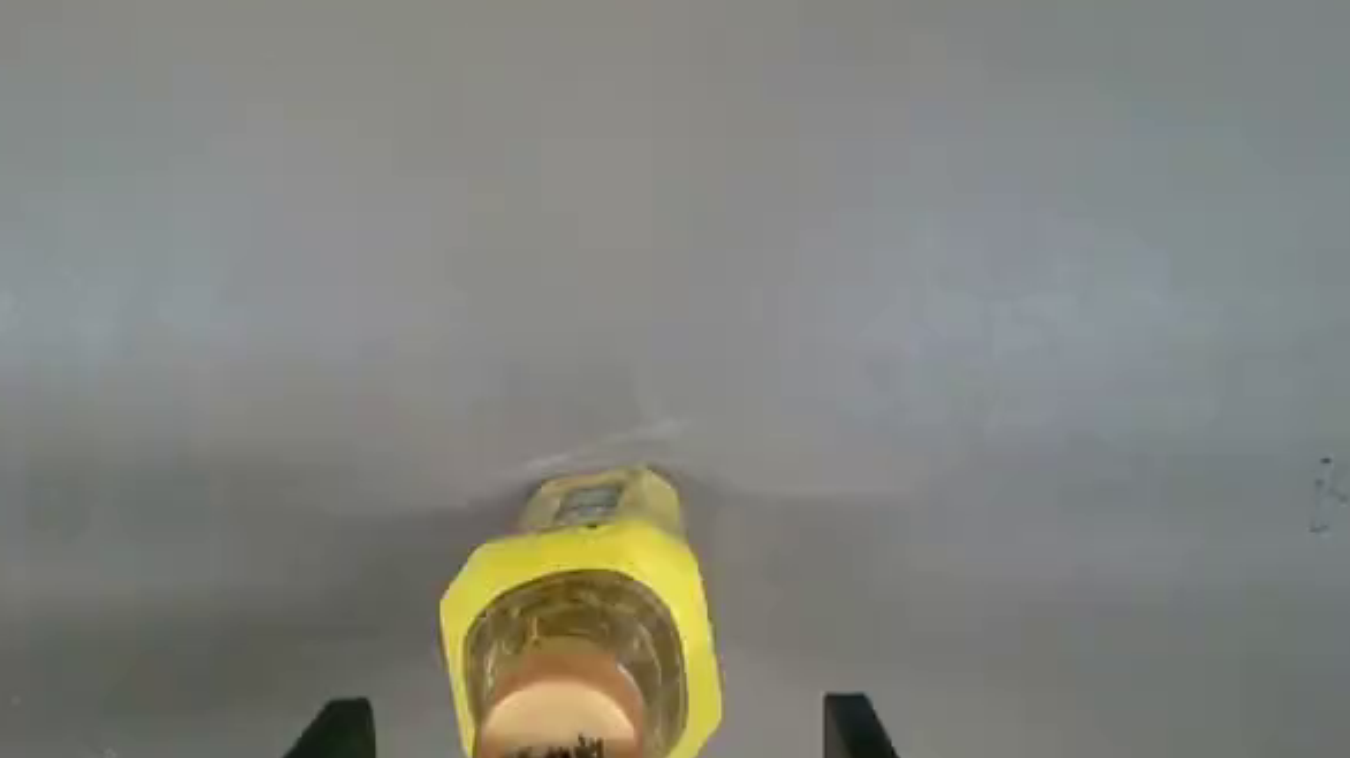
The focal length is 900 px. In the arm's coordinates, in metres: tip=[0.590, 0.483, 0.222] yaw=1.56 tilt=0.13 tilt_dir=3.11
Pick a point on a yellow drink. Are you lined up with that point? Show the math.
Yellow drink: at (579, 639)
Going straight down, the gripper lands at: (606, 712)
Error right in the picture ≈ -0.004 m
Error up in the picture ≈ 0.012 m
Picture right, in the arm's axes = (cos(yaw), sin(yaw)) = (cos(1.56), sin(1.56)) = (0.011, 1.000)
Picture up, in the arm's axes = (-sin(yaw), cos(yaw)) = (-1.000, 0.011)
Move = error right × picture right + error up × picture up = -0.004 × (0.011, 1.000) + 0.012 × (-1.000, 0.011) = (-0.012, -0.004) m
Target = tip + move = (0.590, 0.483) + (-0.012, -0.004) = (0.578, 0.479) m
Distance to move = √((-0.012)² + (-0.004)²) = 0.013 m
Lined up (within 0.02 m)? 0.013 < 0.02, so yes
